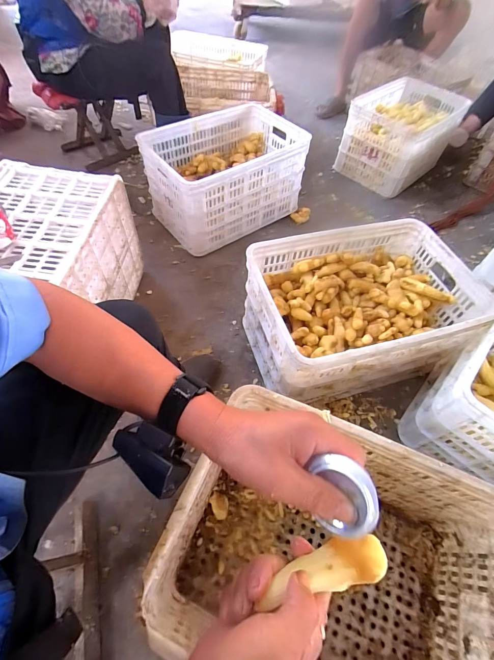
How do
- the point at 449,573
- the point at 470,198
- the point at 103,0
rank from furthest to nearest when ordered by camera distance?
1. the point at 470,198
2. the point at 103,0
3. the point at 449,573

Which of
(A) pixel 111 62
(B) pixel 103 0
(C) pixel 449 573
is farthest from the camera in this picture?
(A) pixel 111 62

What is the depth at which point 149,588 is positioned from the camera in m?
0.393

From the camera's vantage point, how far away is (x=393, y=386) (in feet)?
2.909

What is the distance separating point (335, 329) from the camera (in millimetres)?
781

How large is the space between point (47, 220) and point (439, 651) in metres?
1.150

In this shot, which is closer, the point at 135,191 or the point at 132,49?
the point at 132,49

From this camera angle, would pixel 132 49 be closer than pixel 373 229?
No

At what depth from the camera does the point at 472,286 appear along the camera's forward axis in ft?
2.509

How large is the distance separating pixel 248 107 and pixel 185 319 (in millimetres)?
871

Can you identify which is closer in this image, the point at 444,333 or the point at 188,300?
the point at 444,333

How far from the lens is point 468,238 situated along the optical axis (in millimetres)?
1325

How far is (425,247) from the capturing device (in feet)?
2.825

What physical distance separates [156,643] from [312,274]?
0.778m

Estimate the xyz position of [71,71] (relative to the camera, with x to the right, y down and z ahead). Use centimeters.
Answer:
(-61.0, -89.8, 108.0)

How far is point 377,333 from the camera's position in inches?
28.74

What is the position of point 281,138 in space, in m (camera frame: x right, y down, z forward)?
(0.135, -0.749, 1.216)

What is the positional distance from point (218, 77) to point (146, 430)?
1697 mm

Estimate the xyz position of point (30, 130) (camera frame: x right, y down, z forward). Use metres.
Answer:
(-1.075, -0.989, 1.541)

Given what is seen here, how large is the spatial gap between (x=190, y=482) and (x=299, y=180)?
3.698 feet

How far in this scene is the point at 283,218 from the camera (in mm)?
1307

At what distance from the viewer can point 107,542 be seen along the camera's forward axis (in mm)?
650

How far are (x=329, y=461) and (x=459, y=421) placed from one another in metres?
0.533
